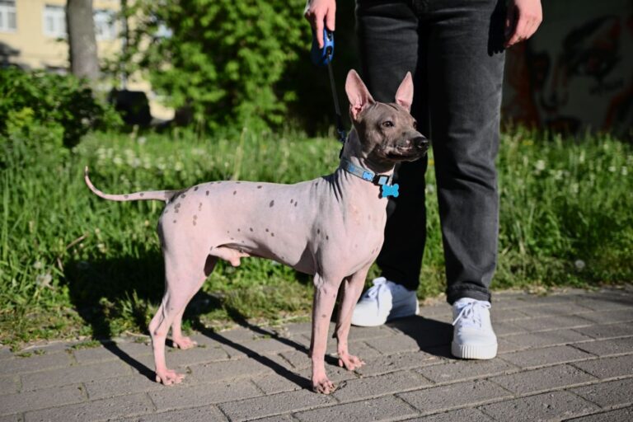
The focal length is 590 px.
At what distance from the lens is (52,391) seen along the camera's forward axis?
2.51 meters

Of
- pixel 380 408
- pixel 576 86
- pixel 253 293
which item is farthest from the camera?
pixel 576 86

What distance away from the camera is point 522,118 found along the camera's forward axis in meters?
13.8

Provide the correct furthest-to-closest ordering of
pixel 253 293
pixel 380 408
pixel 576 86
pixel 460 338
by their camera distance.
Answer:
1. pixel 576 86
2. pixel 253 293
3. pixel 460 338
4. pixel 380 408

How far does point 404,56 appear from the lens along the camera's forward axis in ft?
10.5

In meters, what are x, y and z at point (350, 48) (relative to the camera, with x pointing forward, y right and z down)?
(16.25, 0.94, -4.47)

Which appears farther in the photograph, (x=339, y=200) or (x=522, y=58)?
(x=522, y=58)

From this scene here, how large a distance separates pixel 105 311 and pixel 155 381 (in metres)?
1.04

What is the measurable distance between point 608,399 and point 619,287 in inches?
78.6

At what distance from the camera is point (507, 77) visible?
14.0 metres

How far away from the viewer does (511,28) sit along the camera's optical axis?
2.90 metres

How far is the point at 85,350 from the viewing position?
300 cm

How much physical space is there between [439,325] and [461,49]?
1521 millimetres

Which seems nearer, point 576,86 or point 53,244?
point 53,244

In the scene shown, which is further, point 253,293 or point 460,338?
point 253,293

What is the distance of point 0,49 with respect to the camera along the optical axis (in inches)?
1211

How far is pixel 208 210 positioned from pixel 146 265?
5.04 ft

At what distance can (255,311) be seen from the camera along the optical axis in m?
3.55

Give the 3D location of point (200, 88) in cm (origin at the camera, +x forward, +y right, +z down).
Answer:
(1404, -274, -290)

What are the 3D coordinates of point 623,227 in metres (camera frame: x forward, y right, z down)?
(4.66, 2.41, 0.13)

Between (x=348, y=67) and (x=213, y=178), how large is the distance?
1165 cm

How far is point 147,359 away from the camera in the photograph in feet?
9.48

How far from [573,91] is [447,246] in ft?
36.4
